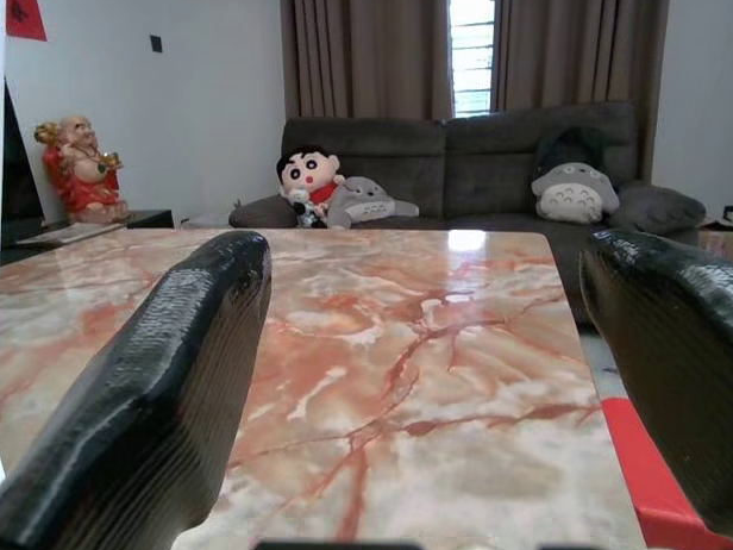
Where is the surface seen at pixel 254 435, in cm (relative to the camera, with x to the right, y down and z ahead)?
(-8.0, 11.3, 33.9)

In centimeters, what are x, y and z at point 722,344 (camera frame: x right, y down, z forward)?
(4.6, 0.9, 6.3)

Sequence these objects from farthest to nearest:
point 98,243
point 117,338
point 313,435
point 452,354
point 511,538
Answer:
point 98,243, point 452,354, point 313,435, point 511,538, point 117,338

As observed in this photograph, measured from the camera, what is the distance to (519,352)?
1.401 feet

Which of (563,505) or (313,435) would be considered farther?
(313,435)

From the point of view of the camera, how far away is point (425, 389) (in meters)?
0.380

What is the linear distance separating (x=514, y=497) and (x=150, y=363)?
0.886ft

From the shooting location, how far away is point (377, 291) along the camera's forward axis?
0.586m

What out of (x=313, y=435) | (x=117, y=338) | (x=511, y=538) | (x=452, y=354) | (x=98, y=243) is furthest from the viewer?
(x=98, y=243)

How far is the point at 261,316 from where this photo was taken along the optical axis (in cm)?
9.4

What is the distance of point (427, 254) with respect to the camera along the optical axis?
0.723 meters

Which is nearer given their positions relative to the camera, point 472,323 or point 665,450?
point 665,450

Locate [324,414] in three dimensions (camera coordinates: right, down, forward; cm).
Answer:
(-3.2, 10.3, 35.7)

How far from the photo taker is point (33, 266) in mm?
817

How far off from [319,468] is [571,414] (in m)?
0.180

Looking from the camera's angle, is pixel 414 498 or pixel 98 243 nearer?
pixel 414 498

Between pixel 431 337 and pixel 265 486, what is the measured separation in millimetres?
222

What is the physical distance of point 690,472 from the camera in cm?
7.4

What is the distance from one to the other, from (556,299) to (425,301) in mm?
145

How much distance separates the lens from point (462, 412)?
0.351 metres

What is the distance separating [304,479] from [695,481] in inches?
10.13

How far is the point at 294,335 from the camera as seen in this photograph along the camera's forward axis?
0.486 metres

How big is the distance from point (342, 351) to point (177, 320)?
390 millimetres
